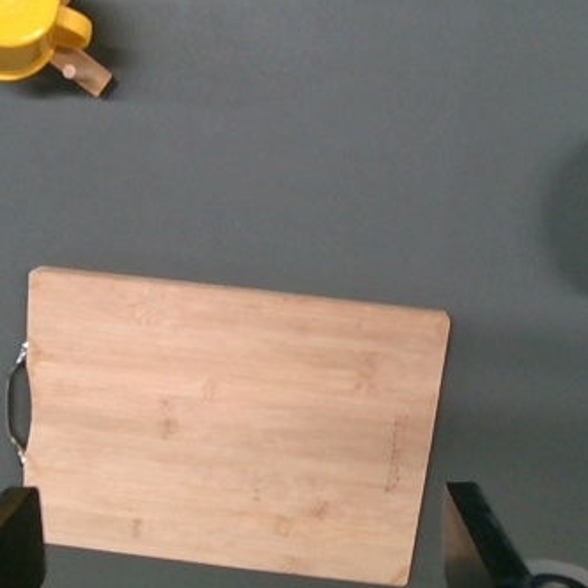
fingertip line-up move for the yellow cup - left by 16cm, up by 19cm
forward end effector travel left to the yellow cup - 26cm
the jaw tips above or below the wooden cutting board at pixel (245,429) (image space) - below
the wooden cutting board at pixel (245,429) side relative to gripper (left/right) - left
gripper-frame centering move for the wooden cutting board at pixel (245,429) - left by 3cm, down by 10cm
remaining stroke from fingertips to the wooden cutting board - 38cm
